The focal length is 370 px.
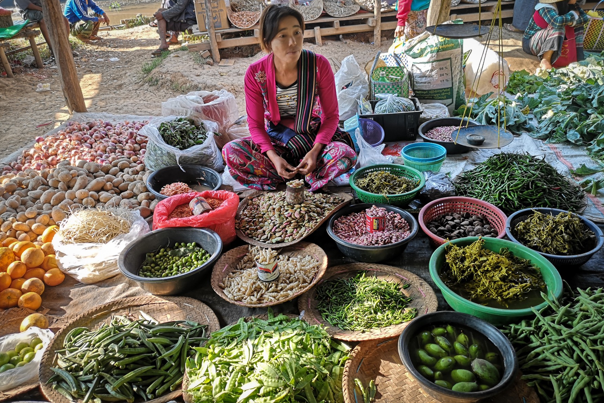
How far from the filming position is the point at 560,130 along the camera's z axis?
3.76 meters

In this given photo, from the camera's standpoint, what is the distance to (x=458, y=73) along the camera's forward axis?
4.33 meters

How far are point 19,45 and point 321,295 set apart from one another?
1030 cm

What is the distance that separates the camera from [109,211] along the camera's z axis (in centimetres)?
285

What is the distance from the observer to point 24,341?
1961 mm

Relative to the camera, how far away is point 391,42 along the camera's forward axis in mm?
8461

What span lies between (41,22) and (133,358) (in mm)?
8637

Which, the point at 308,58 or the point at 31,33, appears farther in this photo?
the point at 31,33

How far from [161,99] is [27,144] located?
8.02 feet

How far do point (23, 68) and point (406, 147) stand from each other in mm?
8411

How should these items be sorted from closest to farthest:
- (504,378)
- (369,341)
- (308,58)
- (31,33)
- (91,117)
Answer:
(504,378), (369,341), (308,58), (91,117), (31,33)

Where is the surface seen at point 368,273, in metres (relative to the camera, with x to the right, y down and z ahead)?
(0.41, 0.44, 2.31)

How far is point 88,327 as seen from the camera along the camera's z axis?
205 centimetres

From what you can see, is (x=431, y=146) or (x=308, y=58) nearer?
(x=308, y=58)

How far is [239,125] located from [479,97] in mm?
3056

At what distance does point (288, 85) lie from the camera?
299 cm

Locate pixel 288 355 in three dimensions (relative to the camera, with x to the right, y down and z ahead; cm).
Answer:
(-6, 65, 157)

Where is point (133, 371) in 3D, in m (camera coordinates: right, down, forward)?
(-0.76, 0.76, 1.69)

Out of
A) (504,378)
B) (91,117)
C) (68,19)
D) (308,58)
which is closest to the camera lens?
(504,378)

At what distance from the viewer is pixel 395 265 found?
247 centimetres

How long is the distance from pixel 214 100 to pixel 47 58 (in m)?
6.75

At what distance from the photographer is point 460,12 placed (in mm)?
8511

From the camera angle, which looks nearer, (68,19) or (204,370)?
(204,370)
